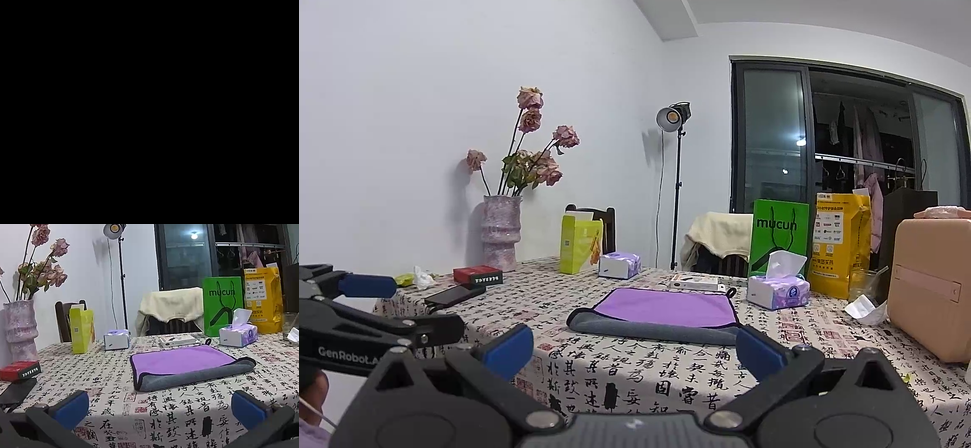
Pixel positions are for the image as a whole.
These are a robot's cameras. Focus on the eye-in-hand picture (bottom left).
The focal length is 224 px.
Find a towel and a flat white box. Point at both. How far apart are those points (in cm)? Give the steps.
Towel: pixel (186, 364), depth ≈ 62.5 cm
Flat white box: pixel (177, 340), depth ≈ 88.1 cm
Gap in the image plane ≈ 6.2 cm
Depth gap = 88.1 − 62.5 = 25.6 cm
Total distance = √(gap in the image plane² + depth gap²) = √(6.2² + 25.6²) = 26.3 cm
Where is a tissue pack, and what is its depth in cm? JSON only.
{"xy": [238, 337], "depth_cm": 75.5}
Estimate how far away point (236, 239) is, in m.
3.363
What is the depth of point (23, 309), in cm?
70.1
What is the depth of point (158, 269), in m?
2.419
